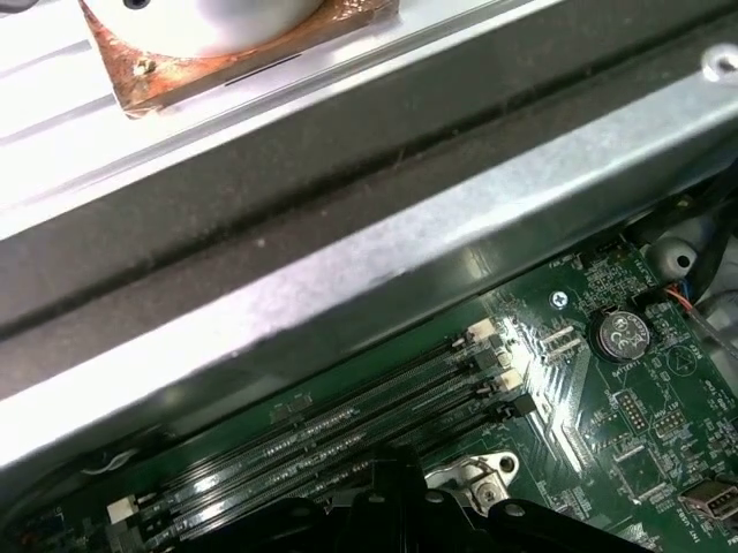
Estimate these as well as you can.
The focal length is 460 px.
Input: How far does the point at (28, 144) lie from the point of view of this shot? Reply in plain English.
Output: In camera coordinates, the point at (28, 144) has a depth of 9.2 inches.
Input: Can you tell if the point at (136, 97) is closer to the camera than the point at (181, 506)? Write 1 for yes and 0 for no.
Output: 0
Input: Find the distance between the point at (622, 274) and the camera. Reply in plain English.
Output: The distance between the camera and the point at (622, 274) comes out to 7.7 inches.
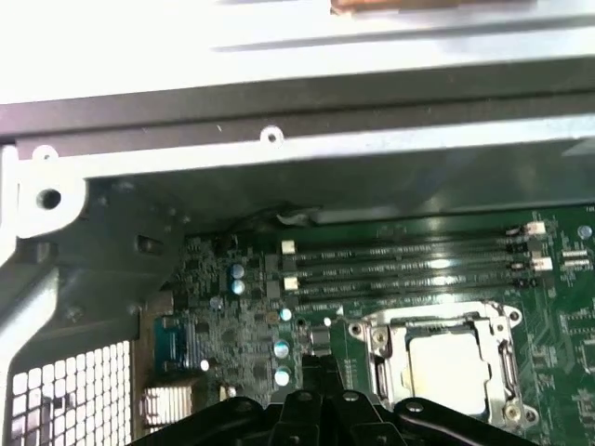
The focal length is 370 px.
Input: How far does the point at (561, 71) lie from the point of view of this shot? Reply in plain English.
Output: In camera coordinates, the point at (561, 71) has a depth of 3.1 inches.
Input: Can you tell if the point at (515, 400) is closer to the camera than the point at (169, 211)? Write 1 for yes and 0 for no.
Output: 0
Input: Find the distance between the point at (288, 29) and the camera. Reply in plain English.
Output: The distance between the camera and the point at (288, 29) comes out to 10.7 inches.
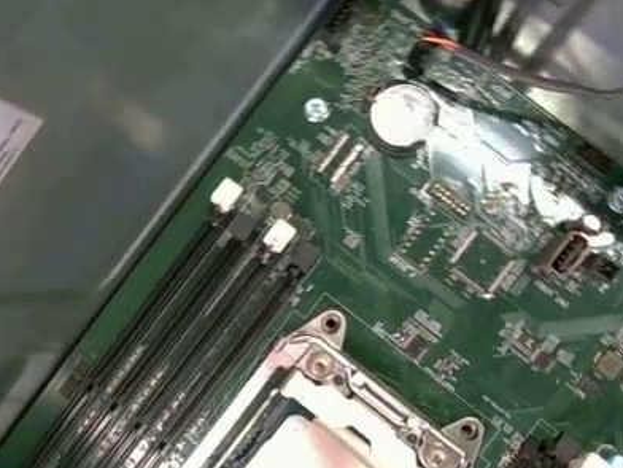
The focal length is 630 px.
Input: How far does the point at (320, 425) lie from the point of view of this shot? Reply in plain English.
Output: In camera coordinates, the point at (320, 425) has a depth of 7.7 inches.
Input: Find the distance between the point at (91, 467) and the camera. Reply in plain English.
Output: The distance between the camera and the point at (91, 467) comes out to 7.9 inches.
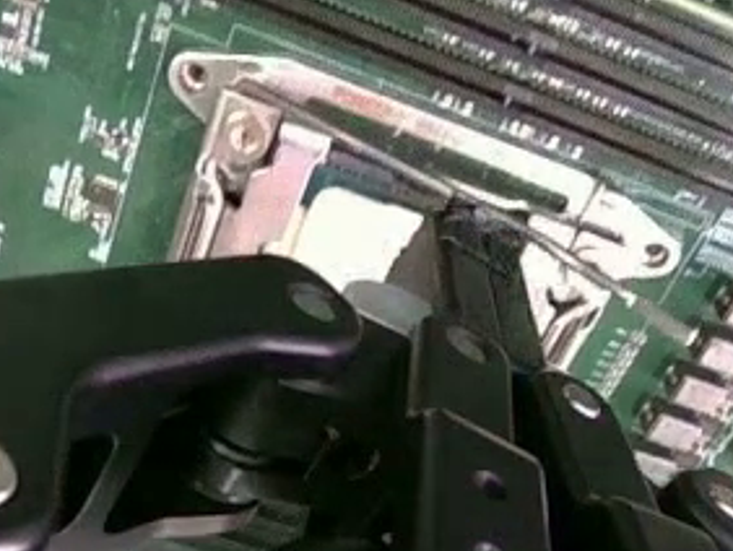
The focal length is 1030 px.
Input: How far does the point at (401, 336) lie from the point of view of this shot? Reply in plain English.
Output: In camera coordinates, the point at (401, 336) has a depth of 4.9 inches.
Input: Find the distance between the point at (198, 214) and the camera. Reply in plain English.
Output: The distance between the camera and the point at (198, 214) comes out to 7.8 inches.
